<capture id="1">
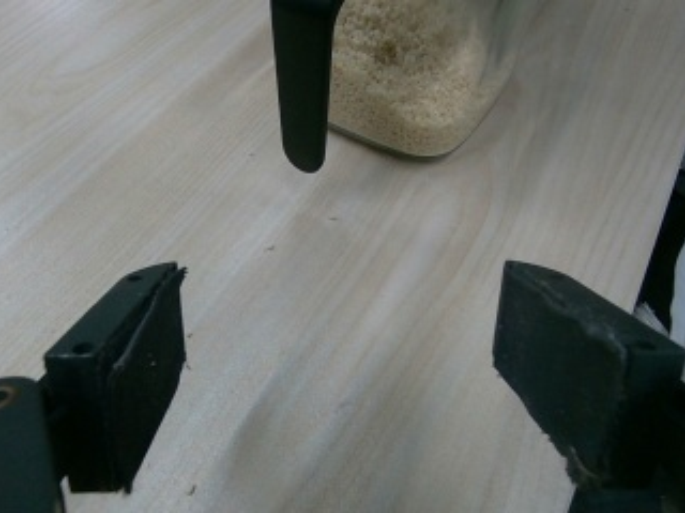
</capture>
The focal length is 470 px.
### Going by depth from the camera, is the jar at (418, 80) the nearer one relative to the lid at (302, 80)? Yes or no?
No.

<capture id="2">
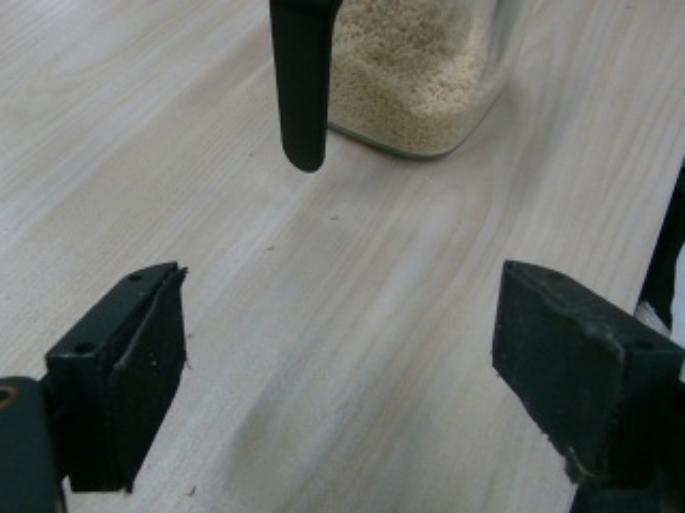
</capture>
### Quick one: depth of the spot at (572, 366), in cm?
7.5 centimetres from the camera.

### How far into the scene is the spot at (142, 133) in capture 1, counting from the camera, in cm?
I'd say 19.2 centimetres.

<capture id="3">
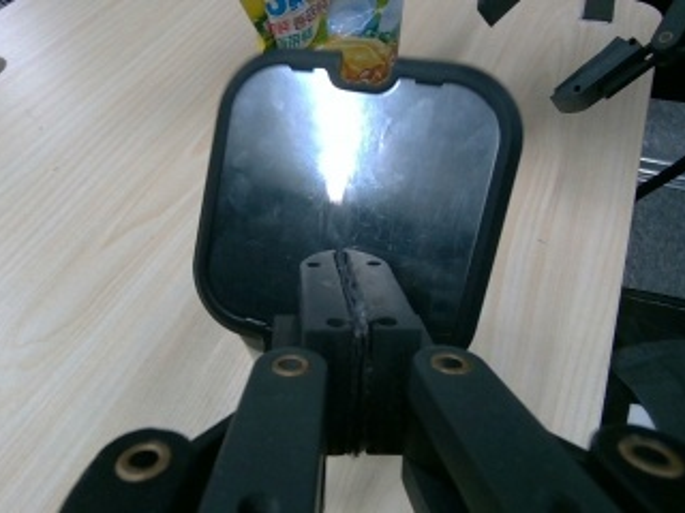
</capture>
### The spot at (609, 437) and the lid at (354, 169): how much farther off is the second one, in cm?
About 8.2 centimetres further away.

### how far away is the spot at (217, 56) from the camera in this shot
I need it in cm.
It's roughly 37.8 centimetres from the lens.

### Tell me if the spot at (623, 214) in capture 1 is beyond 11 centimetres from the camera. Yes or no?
Yes.

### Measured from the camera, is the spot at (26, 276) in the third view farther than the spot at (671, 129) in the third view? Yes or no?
No.

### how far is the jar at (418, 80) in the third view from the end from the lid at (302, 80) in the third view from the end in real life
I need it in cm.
I get 5.4 centimetres.

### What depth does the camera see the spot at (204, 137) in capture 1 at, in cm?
I'd estimate 19.0 centimetres.

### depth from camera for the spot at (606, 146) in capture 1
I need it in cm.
Depth: 18.2 centimetres.

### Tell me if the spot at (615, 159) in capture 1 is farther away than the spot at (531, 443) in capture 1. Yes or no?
Yes.

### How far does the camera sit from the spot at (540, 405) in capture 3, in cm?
20.2 centimetres from the camera.

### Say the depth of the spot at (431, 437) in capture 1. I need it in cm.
I'd estimate 12.6 centimetres.

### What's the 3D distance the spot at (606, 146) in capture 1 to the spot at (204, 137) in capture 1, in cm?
Approximately 15.7 centimetres.

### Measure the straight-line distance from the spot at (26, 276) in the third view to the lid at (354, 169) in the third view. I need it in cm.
Just about 21.5 centimetres.

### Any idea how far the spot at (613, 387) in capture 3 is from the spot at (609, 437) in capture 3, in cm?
I'd say 25.1 centimetres.

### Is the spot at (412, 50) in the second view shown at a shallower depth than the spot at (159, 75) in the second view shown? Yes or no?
Yes.

